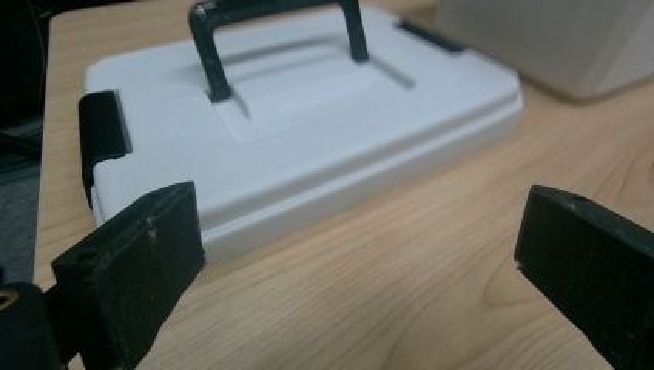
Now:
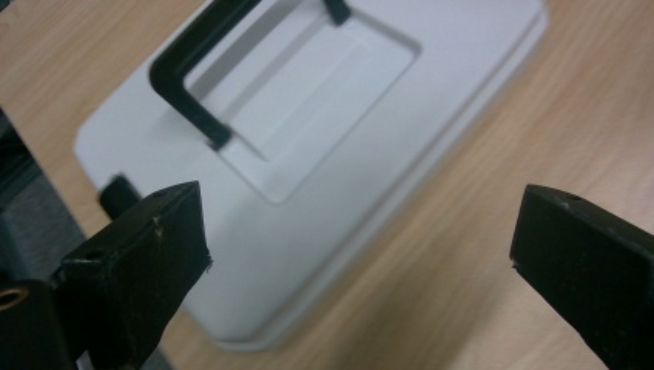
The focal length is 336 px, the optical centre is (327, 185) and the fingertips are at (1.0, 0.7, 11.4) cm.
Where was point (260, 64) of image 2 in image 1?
[280, 62]
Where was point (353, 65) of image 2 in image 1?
[356, 84]
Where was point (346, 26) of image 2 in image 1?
[362, 66]
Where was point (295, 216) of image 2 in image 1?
[251, 154]
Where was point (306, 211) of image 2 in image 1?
[263, 153]
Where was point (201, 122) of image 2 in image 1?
[211, 67]
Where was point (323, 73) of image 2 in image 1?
[328, 80]
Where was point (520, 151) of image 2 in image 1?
[485, 191]
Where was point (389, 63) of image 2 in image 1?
[385, 90]
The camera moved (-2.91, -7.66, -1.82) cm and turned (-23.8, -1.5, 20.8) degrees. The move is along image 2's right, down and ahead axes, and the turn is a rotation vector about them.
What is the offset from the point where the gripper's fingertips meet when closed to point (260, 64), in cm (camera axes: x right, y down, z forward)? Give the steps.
Match in image 1: (280, 62)
Lens distortion: small
Corrected for the turn = (280, 62) rotated by (23.8, 1.5, -20.8) degrees = (196, -98)
Disparity in y = -98 - 64 = -162 px
Pixels from centre = -98 - 185 = -283 px
Depth = (focal length * move down - pixels from centre * move ahead) / disparity = (336 * (-7.66) - (-283) * (-1.82)) / (-162) = (-2573.76 - 515.06) / (-162) = -3088.82 / (-162) = 19.1 cm
Right of the camera = (x - centre x) * depth / focal length = (260 - 327) * 19.1 / 336 = -3.8 cm
Down from the camera = (y - centre y) * depth / focal length = (64 - 185) * 19.1 / 336 = -6.9 cm
From the fingertips = (right, down, depth) - fingertips = (-3.8, -6.9, 19.1) - (1.0, 0.7, 11.4) = (-4.8, -7.6, 7.7) cm
Is that point where the fingertips would close? no
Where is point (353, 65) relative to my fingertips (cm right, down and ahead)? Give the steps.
Match in image 1: (356, 84)
Lens distortion: small
Corrected for the turn = (356, 84) rotated by (23.8, 1.5, -20.8) degrees = (296, -106)
Disparity in y = -106 - 65 = -171 px
Pixels from centre = -106 - 185 = -291 px
Depth = (focal length * move down - pixels from centre * move ahead) / disparity = (336 * (-7.66) - (-291) * (-1.82)) / (-171) = (-2573.76 - 529.62) / (-171) = -3103.38 / (-171) = 18.1 cm
Right of the camera = (x - centre x) * depth / focal length = (353 - 327) * 18.1 / 336 = 1.4 cm
Down from the camera = (y - centre y) * depth / focal length = (65 - 185) * 18.1 / 336 = -6.5 cm
From the fingertips = (right, down, depth) - fingertips = (1.4, -6.5, 18.1) - (1.0, 0.7, 11.4) = (0.4, -7.2, 6.7) cm
Is that point where the fingertips would close? no
